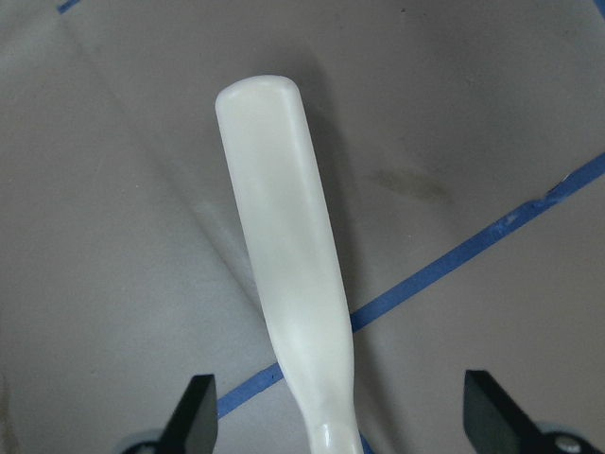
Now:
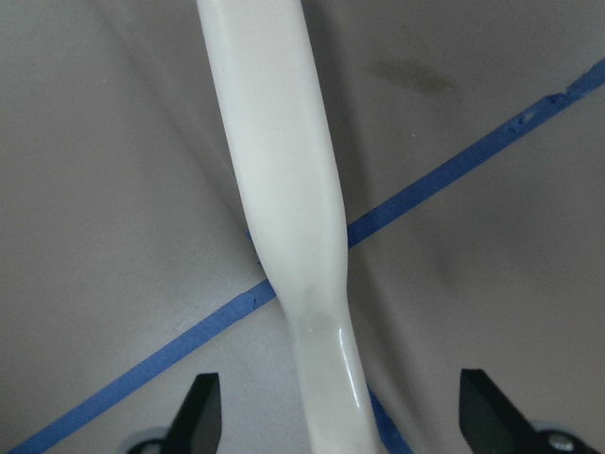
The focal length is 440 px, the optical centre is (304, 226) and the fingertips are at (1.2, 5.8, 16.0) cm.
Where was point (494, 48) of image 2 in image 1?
[481, 160]
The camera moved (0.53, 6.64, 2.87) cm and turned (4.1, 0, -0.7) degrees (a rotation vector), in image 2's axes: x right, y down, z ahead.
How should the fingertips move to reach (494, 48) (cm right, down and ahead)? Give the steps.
Same point in image 1: (481, 160)
Lens distortion: small
Without the rotation = (481, 160) rotated by (-4.1, 0, 0.7) degrees = (480, 194)
Disparity in y = 194 − 48 = 146 px
Pixels from centre = 194 − 226 = -32 px
Depth = (focal length × move down − pixels from centre × move ahead) / disparity = (440 × 6.64 − (-32) × 2.87) / 146 = (2921.6 − (-91.84)) / 146 = 3013.44 / 146 = 20.6 cm
Right of the camera = (x − centre x) × depth / focal length = (494 − 304) × 20.6 / 440 = 8.9 cm
Down from the camera = (y − centre y) × depth / focal length = (48 − 226) × 20.6 / 440 = -8.3 cm
Offset = (right, down, depth) − fingertips = (8.9, -8.3, 20.6) − (1.2, 5.8, 16.0) = (7.7, -14.1, 4.6) cm
Between the fingers? no
